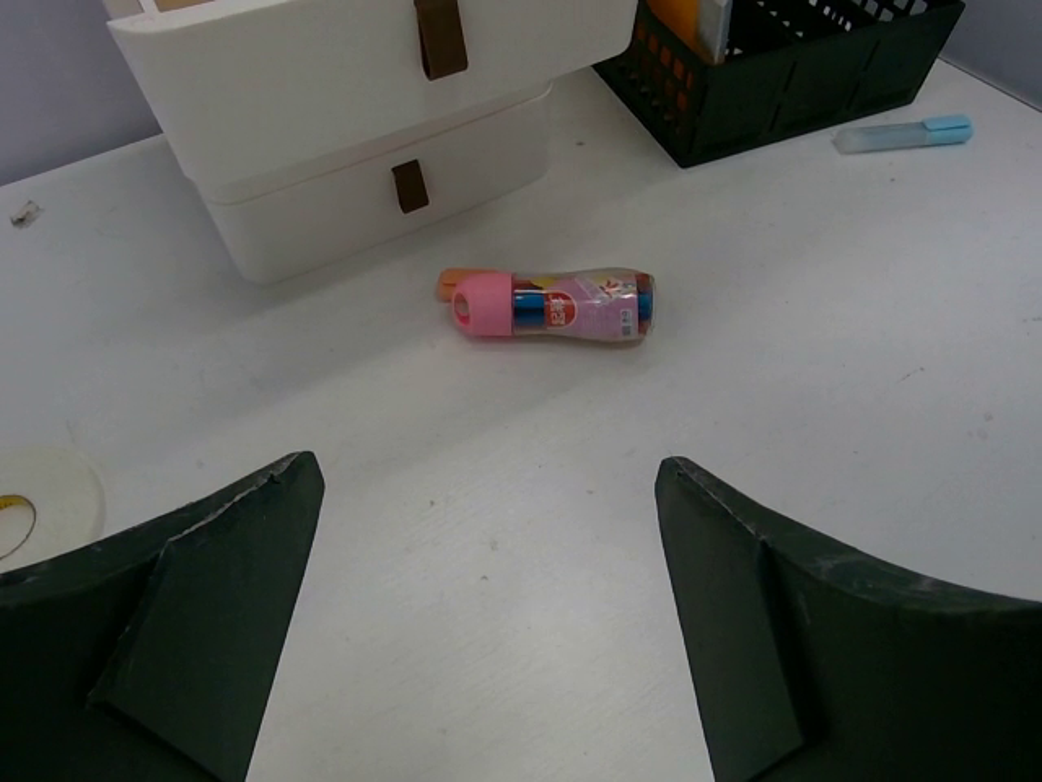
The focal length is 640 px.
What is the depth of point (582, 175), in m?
0.55
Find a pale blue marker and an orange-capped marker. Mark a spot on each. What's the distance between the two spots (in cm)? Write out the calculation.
Pale blue marker: pixel (904, 134), depth: about 55.5 cm
Orange-capped marker: pixel (443, 282), depth: about 45.5 cm
Difference in the image plane: about 42.1 cm
Depth difference = 55.5 - 45.5 = 10.0 cm
Straight-line distance = sqrt(difference in the image plane^2 + depth difference^2) = sqrt(42.1^2 + 10.0^2) = 43.3 cm
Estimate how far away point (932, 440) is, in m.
0.40
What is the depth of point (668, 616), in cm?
34.6
